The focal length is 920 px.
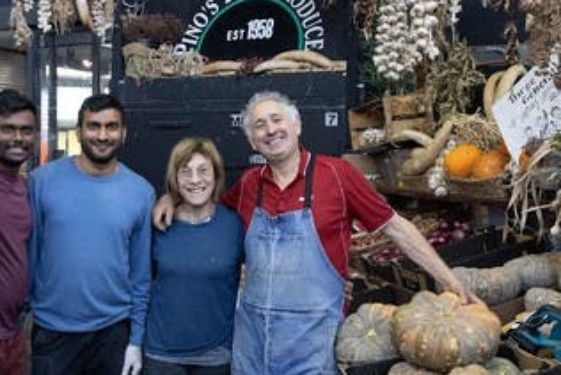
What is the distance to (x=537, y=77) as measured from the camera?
3.98 meters

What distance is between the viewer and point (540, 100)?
400cm

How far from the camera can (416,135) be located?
508 centimetres

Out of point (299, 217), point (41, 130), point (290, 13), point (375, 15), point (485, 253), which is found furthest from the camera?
point (41, 130)

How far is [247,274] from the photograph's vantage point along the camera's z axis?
11.0 feet

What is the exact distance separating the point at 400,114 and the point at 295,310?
2.36 meters

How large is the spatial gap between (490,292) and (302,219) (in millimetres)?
1113

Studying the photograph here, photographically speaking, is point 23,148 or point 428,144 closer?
point 23,148

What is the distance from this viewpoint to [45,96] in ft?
31.7

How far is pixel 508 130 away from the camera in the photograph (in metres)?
4.03

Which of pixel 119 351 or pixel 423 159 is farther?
pixel 423 159

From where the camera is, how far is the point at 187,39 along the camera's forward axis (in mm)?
7333

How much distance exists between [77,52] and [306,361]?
7272 mm

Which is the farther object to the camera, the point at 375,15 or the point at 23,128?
the point at 375,15

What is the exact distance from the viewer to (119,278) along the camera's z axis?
3588mm

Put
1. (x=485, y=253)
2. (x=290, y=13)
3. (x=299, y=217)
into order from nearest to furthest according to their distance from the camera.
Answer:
(x=299, y=217)
(x=485, y=253)
(x=290, y=13)

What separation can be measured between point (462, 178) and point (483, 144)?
29 cm

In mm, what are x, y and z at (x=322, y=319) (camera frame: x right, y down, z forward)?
(147, 464, 3225)

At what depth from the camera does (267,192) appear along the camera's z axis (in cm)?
338

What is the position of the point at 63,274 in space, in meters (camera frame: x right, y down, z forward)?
(-0.84, 0.34, 3.53)

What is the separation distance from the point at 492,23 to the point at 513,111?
2939 millimetres

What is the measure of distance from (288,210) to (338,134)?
289 cm

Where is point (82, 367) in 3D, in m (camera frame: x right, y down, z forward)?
(-0.80, 0.72, 3.65)
